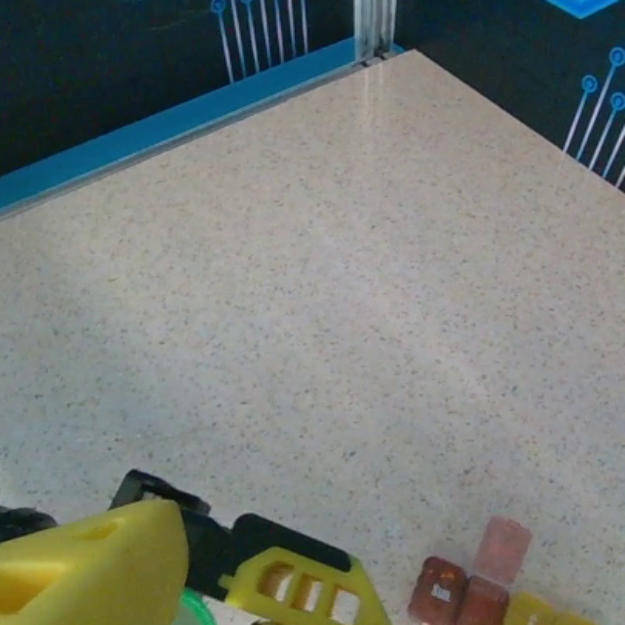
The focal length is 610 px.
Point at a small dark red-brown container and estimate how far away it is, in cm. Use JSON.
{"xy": [439, 588], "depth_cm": 37.6}
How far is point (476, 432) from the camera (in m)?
0.47
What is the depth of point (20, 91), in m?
0.58
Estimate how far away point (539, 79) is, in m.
0.66
